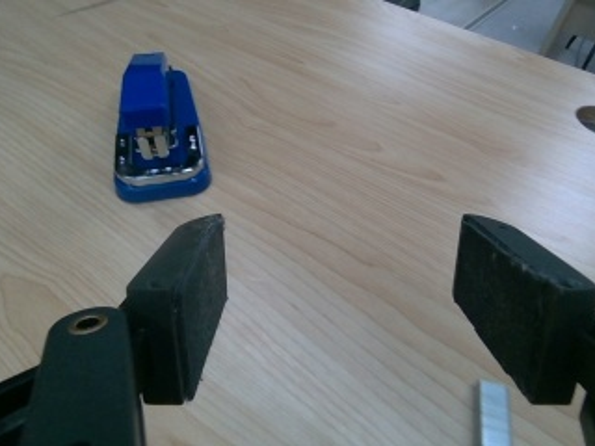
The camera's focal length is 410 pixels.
Give me the depth of the stapler at column 157, row 131. In m, please. Tell me briefly. Somewhere near 0.236 m.
I want to know how far point column 177, row 106 is from the camera. In m, please. Tell me briefly. 0.280 m, roughly.
What is the distance between the camera and point column 460, row 84 in m? Tell me briefly. Maybe 0.358 m.
